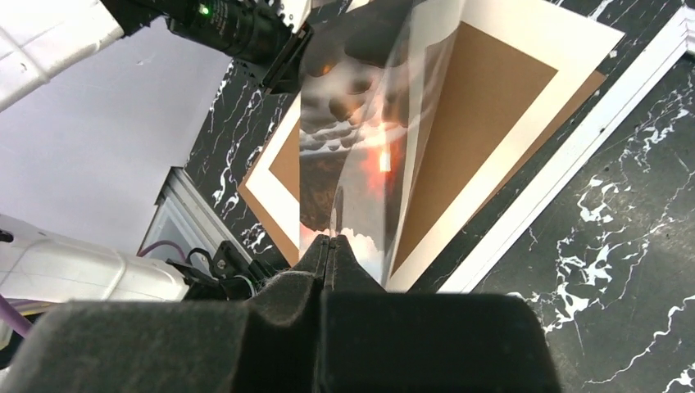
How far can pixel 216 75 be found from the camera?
0.63 m

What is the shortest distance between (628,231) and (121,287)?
1.611ft

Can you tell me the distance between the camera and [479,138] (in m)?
0.38

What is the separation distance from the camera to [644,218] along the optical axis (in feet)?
0.99

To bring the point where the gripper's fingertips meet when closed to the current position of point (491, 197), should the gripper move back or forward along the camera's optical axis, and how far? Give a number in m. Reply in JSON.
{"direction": "forward", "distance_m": 0.222}

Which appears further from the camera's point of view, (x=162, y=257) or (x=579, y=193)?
(x=162, y=257)

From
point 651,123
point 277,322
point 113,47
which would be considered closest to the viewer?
point 277,322

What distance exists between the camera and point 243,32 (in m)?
0.37

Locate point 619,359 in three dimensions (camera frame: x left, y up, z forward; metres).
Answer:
(-0.237, -0.139, 0.307)

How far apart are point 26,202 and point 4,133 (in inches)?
4.87

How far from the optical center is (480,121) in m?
0.38

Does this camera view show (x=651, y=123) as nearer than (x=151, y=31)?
Yes

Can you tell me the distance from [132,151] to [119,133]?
1.77 inches

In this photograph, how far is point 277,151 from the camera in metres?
0.54

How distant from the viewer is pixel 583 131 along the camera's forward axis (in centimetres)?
31.3

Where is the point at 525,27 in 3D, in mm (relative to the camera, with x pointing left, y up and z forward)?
(-181, 176, 358)

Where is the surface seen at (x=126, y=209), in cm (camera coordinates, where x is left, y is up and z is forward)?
(42.8, -1.7, 68.2)

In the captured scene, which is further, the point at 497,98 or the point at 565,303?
the point at 497,98

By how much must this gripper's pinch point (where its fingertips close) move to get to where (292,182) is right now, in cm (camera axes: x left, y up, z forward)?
(7.2, 4.4, 36.8)

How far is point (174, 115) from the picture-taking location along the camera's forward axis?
62.6 centimetres

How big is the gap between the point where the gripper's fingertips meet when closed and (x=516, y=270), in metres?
0.28

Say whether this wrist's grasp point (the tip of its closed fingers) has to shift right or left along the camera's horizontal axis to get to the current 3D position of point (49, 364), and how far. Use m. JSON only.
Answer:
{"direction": "left", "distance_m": 0.017}

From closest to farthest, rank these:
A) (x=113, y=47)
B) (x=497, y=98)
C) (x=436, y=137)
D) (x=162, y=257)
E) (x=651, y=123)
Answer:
(x=651, y=123) → (x=497, y=98) → (x=436, y=137) → (x=113, y=47) → (x=162, y=257)

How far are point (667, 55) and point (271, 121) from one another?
1.517 feet

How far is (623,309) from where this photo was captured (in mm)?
307

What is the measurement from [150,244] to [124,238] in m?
0.05

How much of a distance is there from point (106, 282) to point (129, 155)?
1.103 ft
